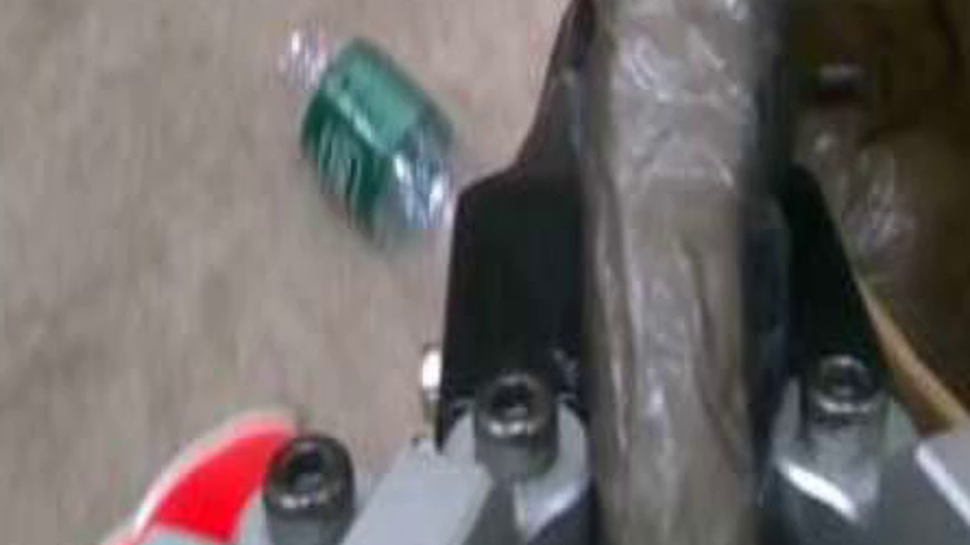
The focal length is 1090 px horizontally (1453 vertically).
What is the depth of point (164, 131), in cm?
60.3
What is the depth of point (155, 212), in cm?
57.5
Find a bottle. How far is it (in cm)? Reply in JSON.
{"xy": [373, 134], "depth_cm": 54.0}
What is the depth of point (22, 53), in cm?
61.9
